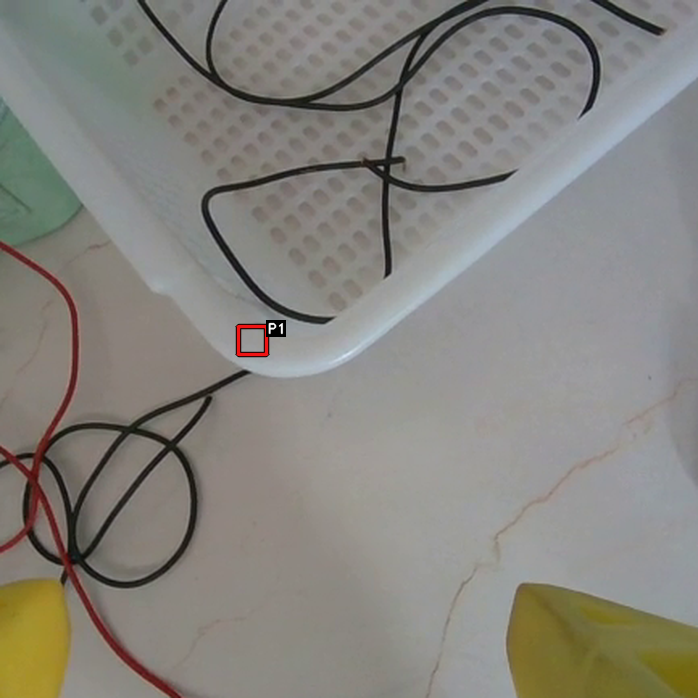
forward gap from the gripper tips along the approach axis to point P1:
121 millimetres
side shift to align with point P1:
left by 12 millimetres
